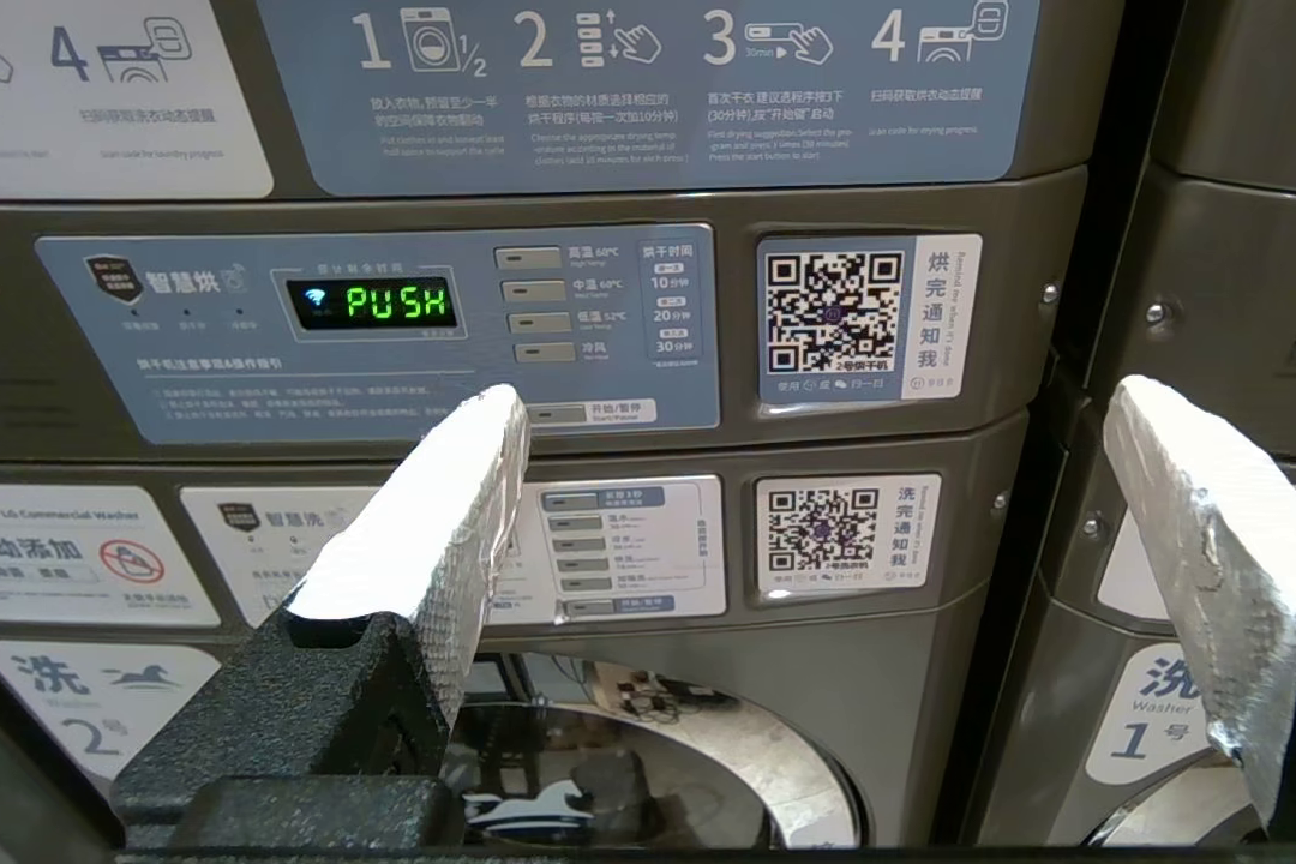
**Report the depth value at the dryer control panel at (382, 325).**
That's 34.9 centimeters.

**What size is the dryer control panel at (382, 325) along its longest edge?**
I'd say 27.9 centimeters.

